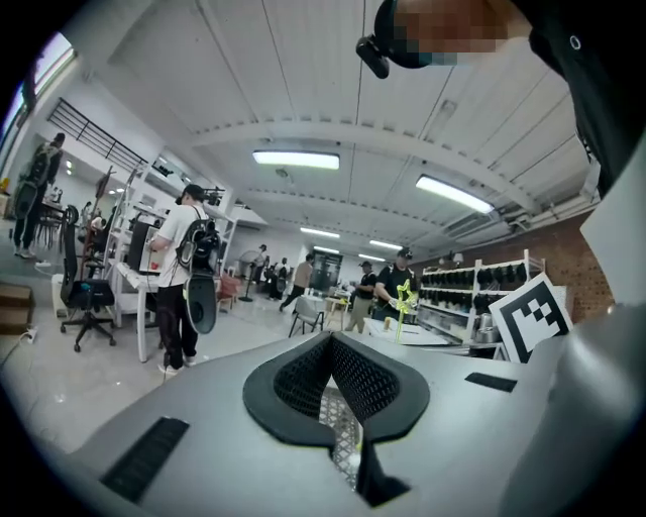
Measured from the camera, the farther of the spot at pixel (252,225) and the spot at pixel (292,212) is the spot at pixel (252,225).
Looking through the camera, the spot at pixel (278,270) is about 4.75 m away.
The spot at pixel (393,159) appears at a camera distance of 1.75 m.
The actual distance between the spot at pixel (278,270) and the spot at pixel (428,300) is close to 4.39 m.
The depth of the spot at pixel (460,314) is 2.22 m.
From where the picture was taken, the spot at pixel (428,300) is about 3.35 m away.
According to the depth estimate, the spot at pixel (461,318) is 2.18 m from the camera.
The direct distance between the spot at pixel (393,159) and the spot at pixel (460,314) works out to 2.94 m.
